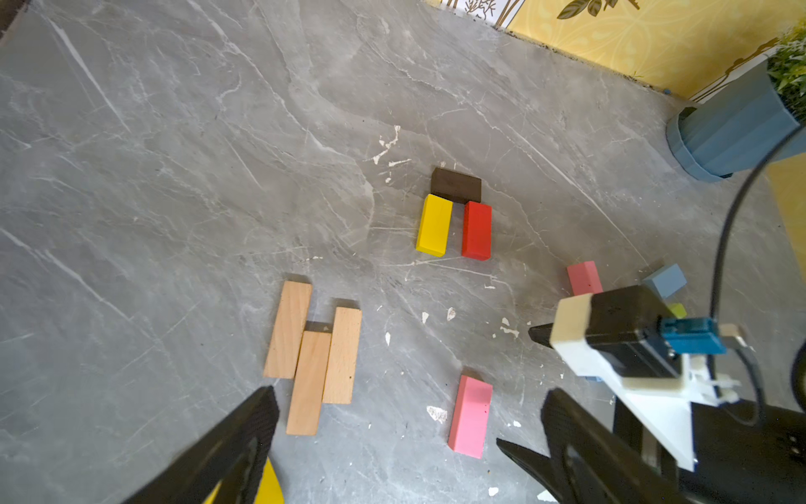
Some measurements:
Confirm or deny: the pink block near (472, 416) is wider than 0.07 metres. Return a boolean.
False
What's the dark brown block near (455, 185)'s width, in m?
0.036 metres.
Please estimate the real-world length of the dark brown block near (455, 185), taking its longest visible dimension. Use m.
0.064 metres.
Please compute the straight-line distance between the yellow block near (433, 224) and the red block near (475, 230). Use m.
0.051 metres.
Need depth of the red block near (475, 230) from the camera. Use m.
0.320 metres.
